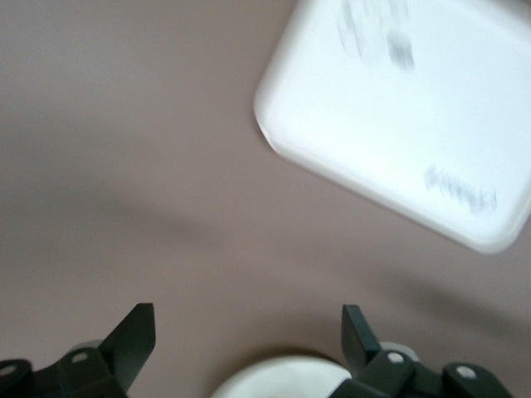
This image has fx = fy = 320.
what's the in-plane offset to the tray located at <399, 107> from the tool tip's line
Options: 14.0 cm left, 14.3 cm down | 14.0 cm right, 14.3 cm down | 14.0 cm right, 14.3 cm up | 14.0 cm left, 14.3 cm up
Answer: 14.0 cm right, 14.3 cm up
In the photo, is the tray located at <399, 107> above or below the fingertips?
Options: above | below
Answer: above
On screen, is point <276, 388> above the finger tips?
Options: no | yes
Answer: no
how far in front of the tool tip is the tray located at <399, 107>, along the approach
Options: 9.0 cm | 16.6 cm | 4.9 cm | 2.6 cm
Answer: 16.6 cm
